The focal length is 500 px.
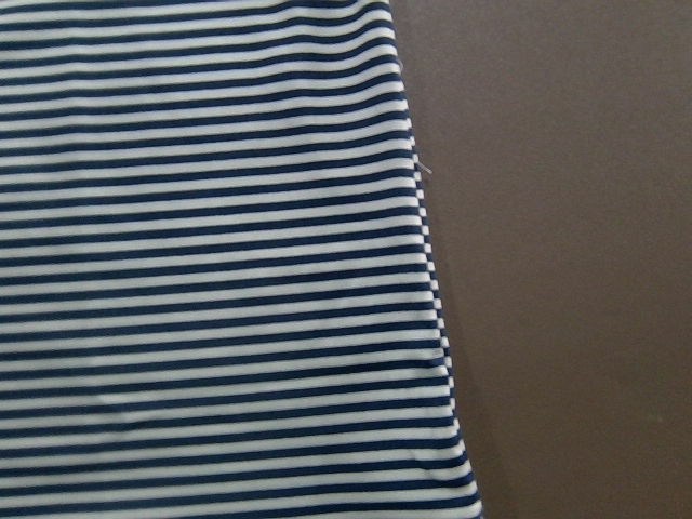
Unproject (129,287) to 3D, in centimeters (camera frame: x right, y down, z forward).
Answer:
(-7.6, 1.0, 17.3)

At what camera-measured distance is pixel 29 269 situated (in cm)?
17.5

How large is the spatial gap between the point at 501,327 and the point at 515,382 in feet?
0.063

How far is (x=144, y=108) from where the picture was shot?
0.595 ft

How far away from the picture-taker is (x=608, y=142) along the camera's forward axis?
0.180m

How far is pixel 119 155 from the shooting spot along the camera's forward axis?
7.05 inches

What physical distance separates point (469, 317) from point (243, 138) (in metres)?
0.102

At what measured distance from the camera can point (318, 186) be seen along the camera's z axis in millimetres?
176

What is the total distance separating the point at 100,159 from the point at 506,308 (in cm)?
15.4

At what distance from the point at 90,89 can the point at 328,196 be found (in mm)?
97

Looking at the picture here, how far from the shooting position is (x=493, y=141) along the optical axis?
0.588 feet

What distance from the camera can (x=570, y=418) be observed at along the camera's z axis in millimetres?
171

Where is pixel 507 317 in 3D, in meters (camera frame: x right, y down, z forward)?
(0.056, 0.021, 0.174)

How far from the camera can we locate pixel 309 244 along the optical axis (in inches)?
6.82

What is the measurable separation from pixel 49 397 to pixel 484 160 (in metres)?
0.172

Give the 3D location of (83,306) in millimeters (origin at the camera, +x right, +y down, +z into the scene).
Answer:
(-91, 17, 173)

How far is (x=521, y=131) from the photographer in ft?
0.590

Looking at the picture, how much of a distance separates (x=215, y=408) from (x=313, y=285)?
0.052 meters
